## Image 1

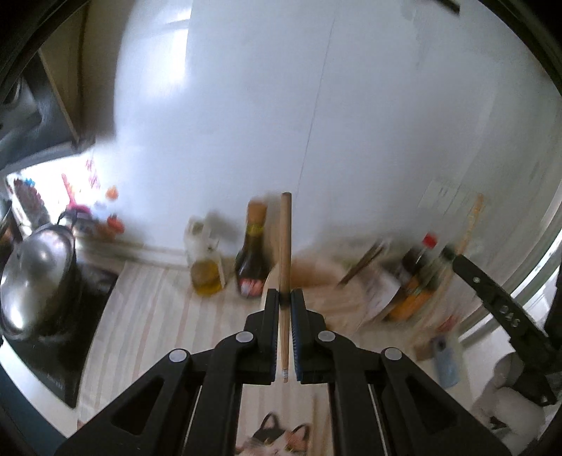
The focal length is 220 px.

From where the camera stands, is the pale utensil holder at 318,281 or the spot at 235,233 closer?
The pale utensil holder at 318,281.

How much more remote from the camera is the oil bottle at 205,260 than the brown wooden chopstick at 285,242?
25.2 cm.

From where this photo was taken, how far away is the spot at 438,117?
25.9 cm.

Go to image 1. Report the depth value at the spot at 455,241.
45.5 cm.

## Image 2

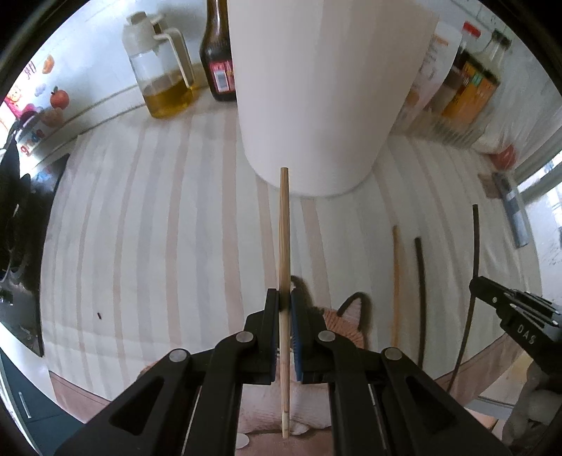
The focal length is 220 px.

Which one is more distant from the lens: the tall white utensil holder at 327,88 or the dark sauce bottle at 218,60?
The dark sauce bottle.

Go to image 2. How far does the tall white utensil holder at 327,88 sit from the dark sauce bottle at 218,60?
19.4 cm.

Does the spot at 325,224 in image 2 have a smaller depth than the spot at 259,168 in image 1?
Yep.

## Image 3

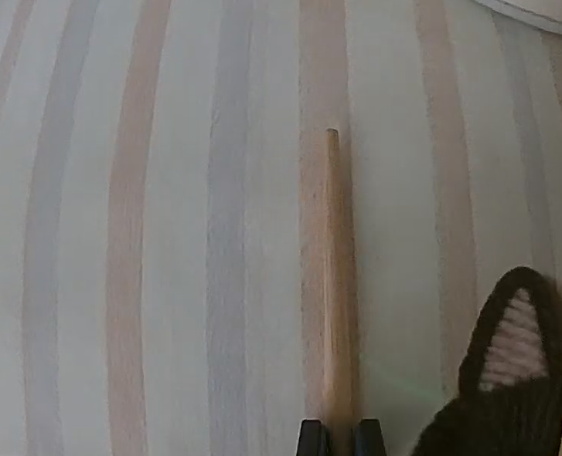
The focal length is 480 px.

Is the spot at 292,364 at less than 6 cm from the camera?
Nope.

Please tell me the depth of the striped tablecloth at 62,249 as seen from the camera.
15.3 cm.

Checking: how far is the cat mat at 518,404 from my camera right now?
11.2 cm.

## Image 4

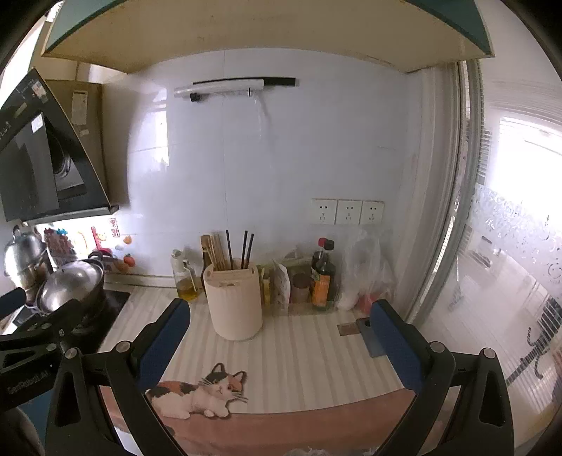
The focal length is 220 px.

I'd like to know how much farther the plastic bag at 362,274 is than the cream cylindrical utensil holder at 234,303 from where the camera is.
12.0 cm.

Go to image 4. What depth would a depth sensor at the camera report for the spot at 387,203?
68.7 cm.

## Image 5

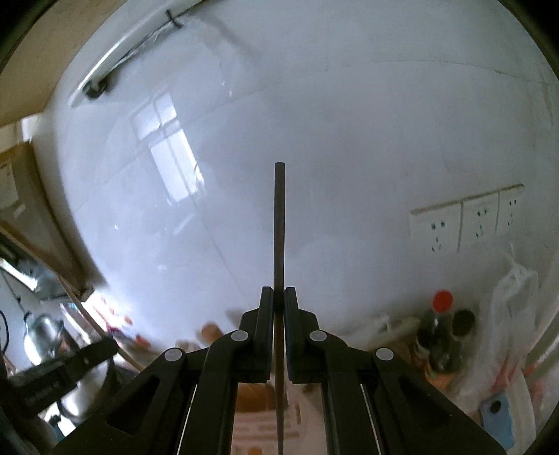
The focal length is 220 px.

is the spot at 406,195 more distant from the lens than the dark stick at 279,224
Yep.

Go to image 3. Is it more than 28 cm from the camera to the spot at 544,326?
Nope.

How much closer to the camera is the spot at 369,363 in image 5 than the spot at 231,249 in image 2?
13.9 cm.

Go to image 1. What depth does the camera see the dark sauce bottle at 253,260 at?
39.7 cm.

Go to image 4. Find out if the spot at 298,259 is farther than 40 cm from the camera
Yep.

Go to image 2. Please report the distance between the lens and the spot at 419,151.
25.6 cm.

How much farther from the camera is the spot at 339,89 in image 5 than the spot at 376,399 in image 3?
5.2 cm.

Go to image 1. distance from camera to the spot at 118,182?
34.4 cm.

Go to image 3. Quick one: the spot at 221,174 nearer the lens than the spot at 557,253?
Nope.

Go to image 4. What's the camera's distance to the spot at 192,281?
65.8 cm.

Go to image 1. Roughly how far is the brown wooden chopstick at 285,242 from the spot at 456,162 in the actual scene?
42.5 cm.

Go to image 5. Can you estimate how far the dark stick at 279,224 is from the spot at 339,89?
16.1 cm.

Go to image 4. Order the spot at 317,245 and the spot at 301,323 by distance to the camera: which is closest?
The spot at 301,323.

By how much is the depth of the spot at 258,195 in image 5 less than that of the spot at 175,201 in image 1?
14.7 cm.

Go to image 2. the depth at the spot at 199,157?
23.7 cm.

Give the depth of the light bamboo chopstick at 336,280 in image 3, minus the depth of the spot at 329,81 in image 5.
-4.0 cm.

